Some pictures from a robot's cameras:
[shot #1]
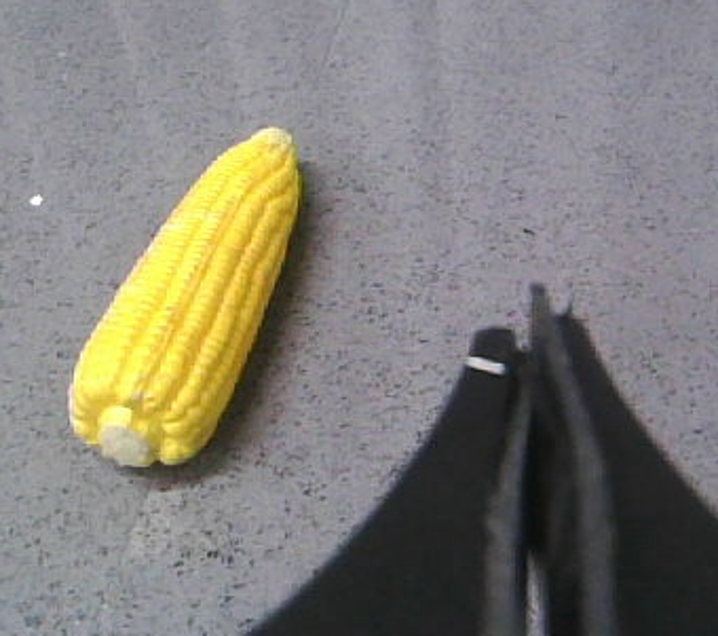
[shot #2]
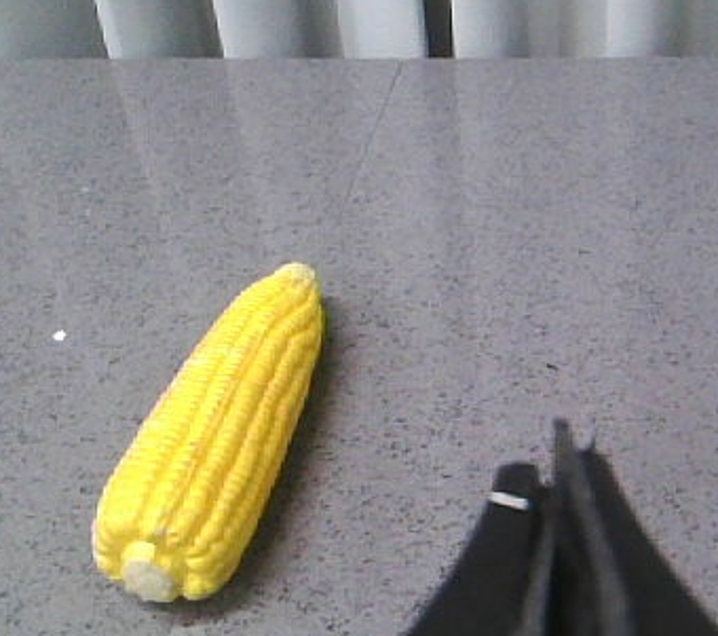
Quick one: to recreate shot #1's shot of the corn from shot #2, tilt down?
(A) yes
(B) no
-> A
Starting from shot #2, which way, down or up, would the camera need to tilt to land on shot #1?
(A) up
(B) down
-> B
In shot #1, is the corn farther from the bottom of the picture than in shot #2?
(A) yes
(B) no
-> A
